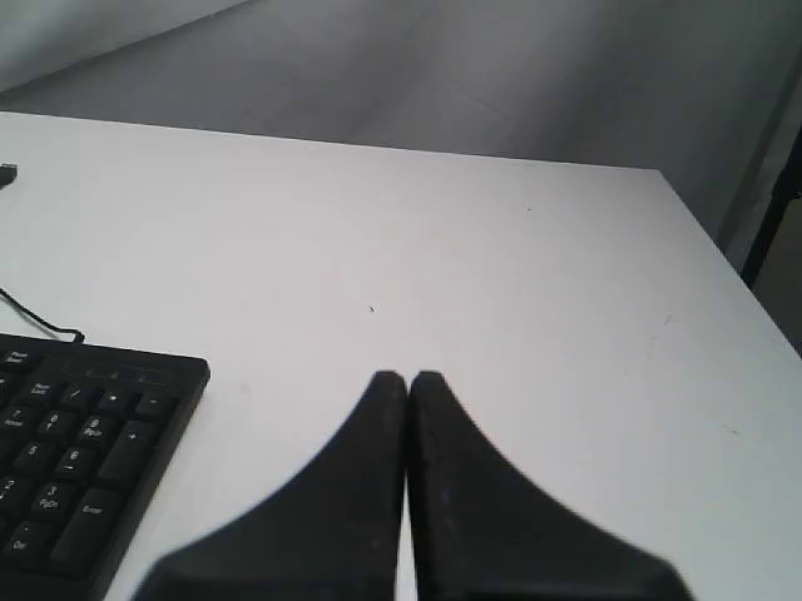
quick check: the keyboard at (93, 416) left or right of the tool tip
left
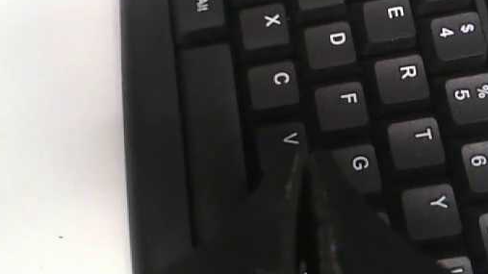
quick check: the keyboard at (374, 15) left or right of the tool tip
right
